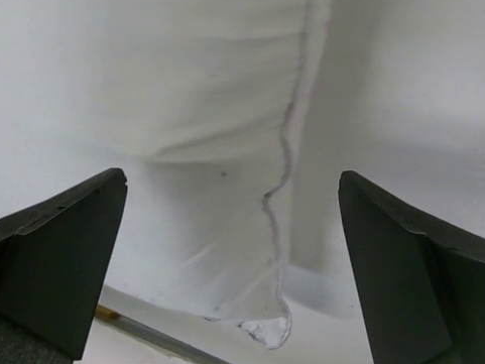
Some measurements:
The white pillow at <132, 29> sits 12.8 in from the camera.
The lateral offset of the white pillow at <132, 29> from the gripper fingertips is 3.5 in to the left.
